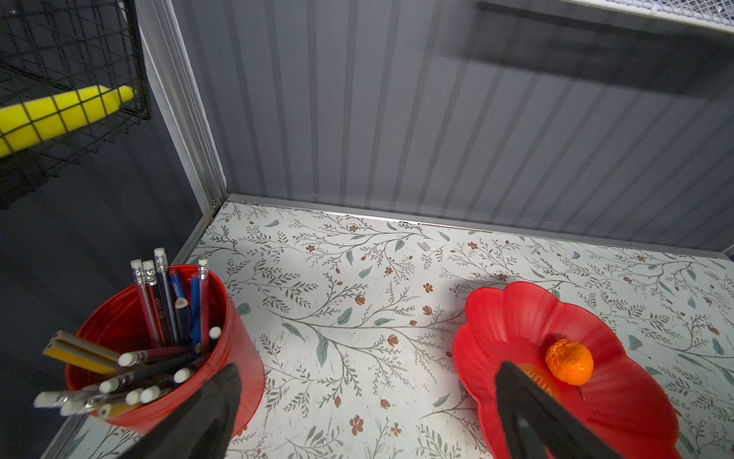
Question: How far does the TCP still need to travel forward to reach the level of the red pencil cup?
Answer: 95mm

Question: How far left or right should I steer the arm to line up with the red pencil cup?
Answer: 205mm to the left

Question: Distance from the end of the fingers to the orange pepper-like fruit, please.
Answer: 368mm

